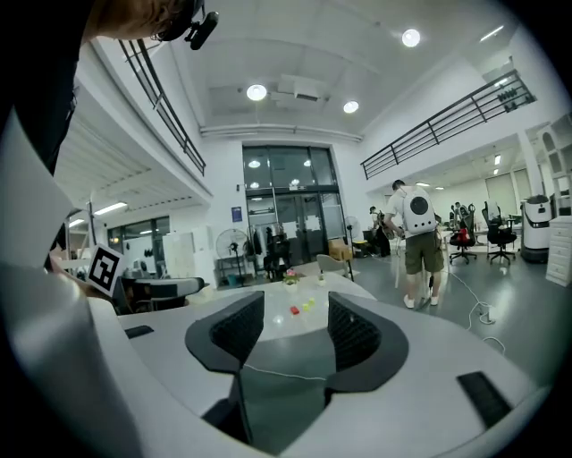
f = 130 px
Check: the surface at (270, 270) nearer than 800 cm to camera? Yes.
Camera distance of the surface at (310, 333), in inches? Roughly 19 in.
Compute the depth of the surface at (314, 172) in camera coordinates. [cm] Around 504 cm.
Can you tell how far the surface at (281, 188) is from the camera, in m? The surface at (281, 188) sits about 4.56 m away.
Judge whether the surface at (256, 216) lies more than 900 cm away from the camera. No.
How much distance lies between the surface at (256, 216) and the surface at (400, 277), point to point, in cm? Close to 414 cm.
